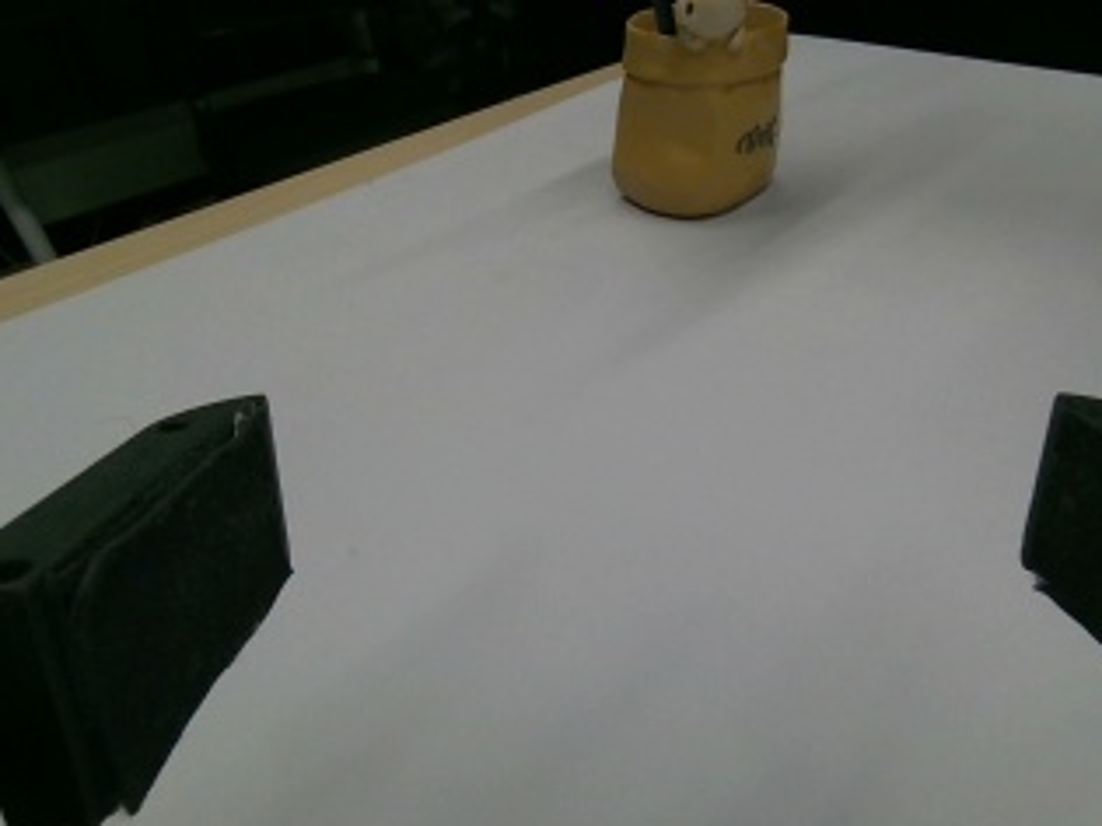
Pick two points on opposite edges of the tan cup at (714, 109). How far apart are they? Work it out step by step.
Actual span ≈ 7.2 cm
Edges: (622, 101), (778, 115)
Apparent span = √((778 - 622)² + (115 - 101)²) = 157 px
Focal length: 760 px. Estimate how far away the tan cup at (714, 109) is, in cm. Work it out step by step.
Depth = focal length × actual span / apparent span = 760 × 7.2 / 157 = 34.9 cm
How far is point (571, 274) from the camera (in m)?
0.324
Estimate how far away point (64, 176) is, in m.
1.372
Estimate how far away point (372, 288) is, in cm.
32.5
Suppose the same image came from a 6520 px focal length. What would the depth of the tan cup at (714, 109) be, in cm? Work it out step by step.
Depth = focal length × actual span / apparent span = 6520 × 7.2 / 157 = 299.0 cm
